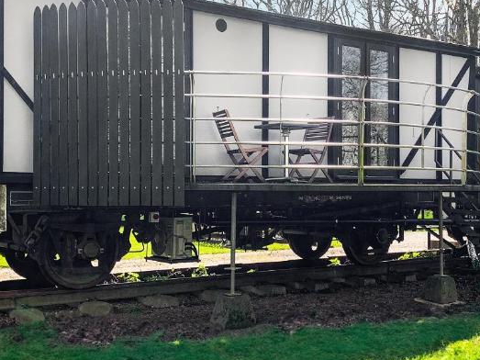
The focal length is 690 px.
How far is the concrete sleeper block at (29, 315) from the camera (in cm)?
759.0
